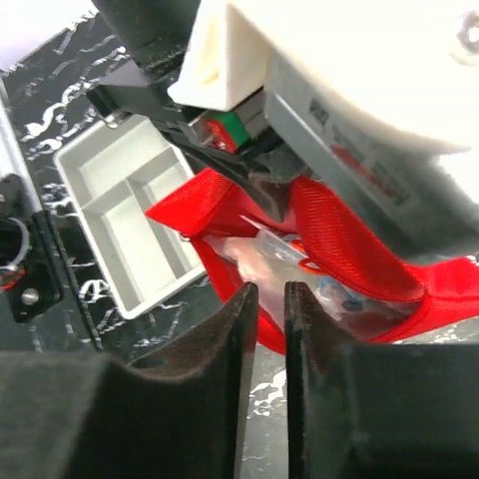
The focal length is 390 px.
Input: Estimate the distance between the camera and the red woven-fabric pouch at (367, 258).
Output: Depth: 15.0 cm.
Input: Relative to the hand, does the red woven-fabric pouch at (367, 258) fall on the left or right?
Output: From what I can see, right.
